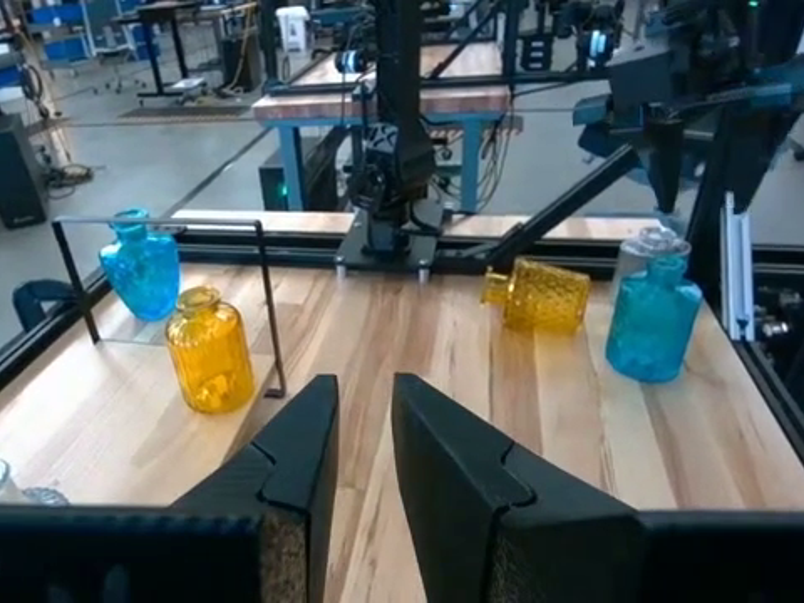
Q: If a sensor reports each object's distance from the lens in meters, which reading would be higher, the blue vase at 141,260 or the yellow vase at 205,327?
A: The blue vase
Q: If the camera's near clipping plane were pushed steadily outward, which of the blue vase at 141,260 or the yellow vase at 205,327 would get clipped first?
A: The yellow vase
